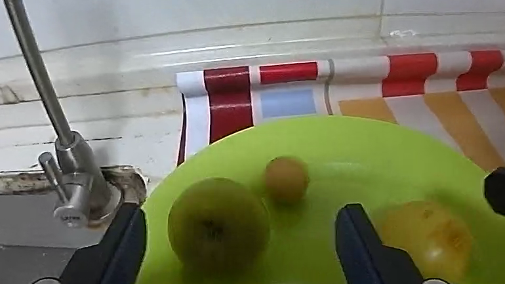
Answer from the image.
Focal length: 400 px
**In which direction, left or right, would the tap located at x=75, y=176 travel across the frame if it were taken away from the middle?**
left

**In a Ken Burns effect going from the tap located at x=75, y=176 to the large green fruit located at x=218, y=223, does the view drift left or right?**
right

